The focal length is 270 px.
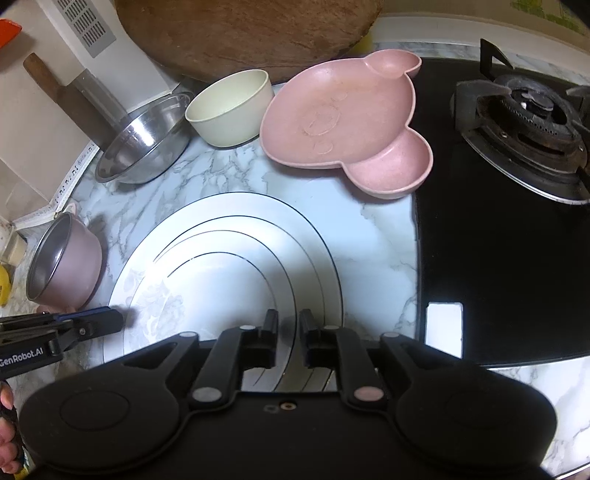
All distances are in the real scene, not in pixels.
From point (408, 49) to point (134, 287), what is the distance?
1.662ft

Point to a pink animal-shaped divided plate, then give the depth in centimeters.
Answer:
(343, 125), 27.0 centimeters

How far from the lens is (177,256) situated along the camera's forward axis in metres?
0.216

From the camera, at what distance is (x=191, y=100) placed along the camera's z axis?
1.090ft

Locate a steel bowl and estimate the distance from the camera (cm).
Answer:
(144, 144), 39.3 cm

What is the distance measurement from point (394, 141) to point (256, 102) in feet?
0.509

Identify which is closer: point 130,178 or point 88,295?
point 88,295

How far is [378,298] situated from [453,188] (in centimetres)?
11.6

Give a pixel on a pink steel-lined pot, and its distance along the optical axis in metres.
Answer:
[62, 261], 0.222 metres

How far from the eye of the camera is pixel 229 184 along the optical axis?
0.947 ft

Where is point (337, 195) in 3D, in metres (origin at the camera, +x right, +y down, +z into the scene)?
(0.043, -0.049, 0.236)

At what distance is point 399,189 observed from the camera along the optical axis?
0.183 m

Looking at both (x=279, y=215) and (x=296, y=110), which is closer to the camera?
(x=279, y=215)

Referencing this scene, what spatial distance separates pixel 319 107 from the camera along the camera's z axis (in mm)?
296

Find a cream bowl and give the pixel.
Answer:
(229, 106)

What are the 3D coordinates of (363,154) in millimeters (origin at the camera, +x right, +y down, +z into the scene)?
(68, -89, 235)

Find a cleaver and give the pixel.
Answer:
(69, 89)

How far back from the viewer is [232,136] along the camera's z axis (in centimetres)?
29.5

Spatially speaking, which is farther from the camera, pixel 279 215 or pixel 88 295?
pixel 88 295

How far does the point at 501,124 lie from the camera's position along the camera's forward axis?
0.189 metres

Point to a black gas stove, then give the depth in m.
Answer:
[516,185], 0.176 m

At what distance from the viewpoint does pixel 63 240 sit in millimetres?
290

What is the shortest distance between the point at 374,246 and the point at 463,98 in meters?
0.156
